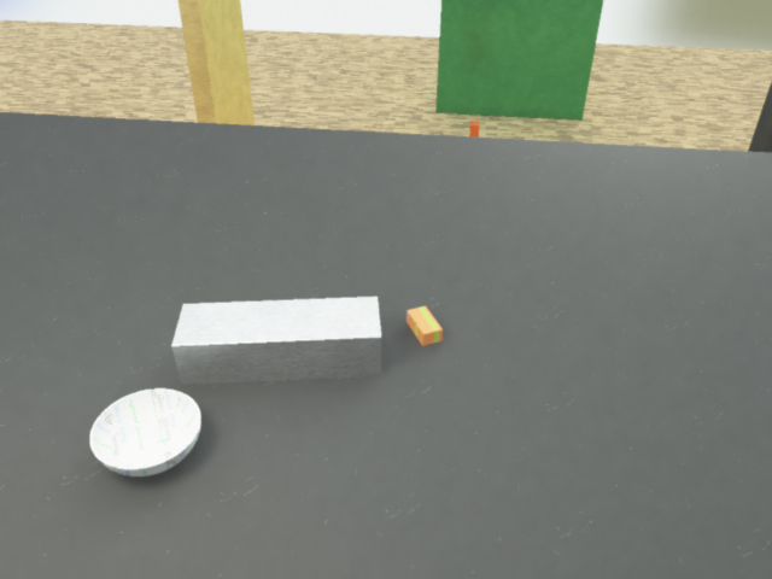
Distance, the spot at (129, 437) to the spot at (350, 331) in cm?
25.5 cm
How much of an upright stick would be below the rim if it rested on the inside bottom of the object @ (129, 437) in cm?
3.2 cm
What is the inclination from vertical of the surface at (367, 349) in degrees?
0°
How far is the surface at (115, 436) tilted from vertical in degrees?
41°
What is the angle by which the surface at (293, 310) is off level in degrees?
0°
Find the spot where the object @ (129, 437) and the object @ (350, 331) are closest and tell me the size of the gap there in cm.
4.5 cm
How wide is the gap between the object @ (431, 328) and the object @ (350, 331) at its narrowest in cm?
4.4 cm
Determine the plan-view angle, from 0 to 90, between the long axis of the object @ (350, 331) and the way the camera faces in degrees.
86°
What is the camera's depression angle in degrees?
36°
